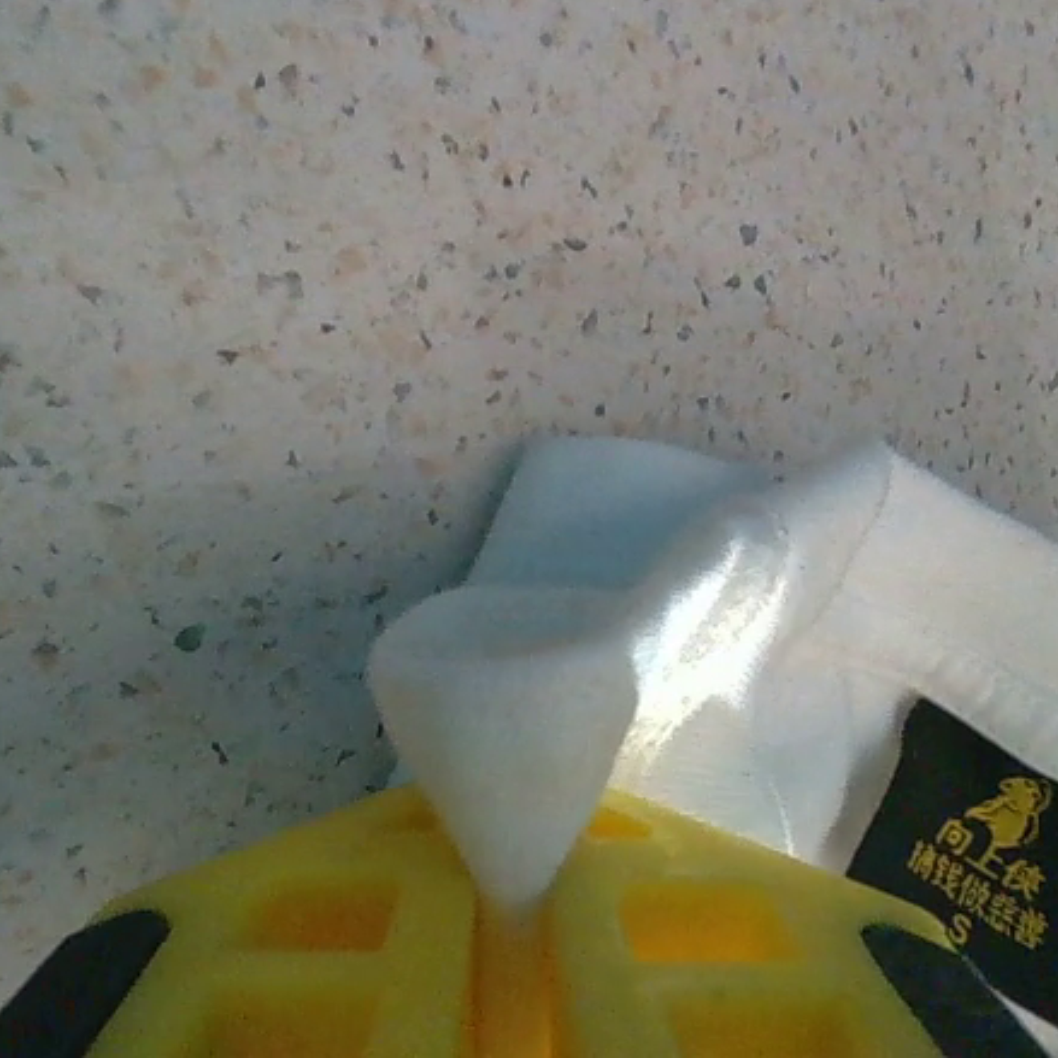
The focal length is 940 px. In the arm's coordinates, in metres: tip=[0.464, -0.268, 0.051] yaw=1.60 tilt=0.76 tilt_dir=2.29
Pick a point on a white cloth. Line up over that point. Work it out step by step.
White cloth: at (1011, 630)
Spot straight below the gripper: (354, 737)
Offset right in the picture ≈ 0.100 m
Offset up in the picture ≈ 0.008 m
Picture right, in the arm's axes = (cos(yaw), sin(yaw)) = (cos(1.60), sin(1.60)) = (-0.029, 1.000)
Picture up, in the arm's axes = (-sin(yaw), cos(yaw)) = (-1.000, -0.029)
Move = offset right · picture right + offset up · picture up = 0.100 · (-0.029, 1.000) + 0.008 · (-1.000, -0.029) = (-0.011, 0.100) m
Goal = tip + move = (0.464, -0.268) + (-0.011, 0.100) = (0.453, -0.168) m
Distance to move = √((-0.011)² + 0.100²) = 0.101 m
Lined up already (within 0.02 m)? 0.101 ≥ 0.02, so no
